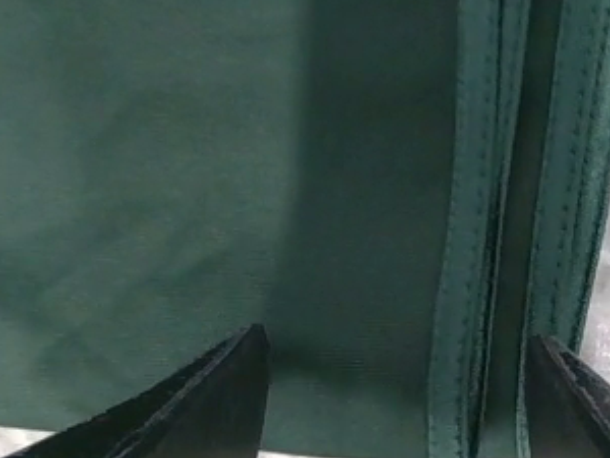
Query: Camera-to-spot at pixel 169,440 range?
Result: 0.098 m.
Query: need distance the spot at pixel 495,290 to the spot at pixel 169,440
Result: 0.081 m.
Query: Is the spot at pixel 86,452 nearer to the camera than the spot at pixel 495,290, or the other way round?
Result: The spot at pixel 86,452.
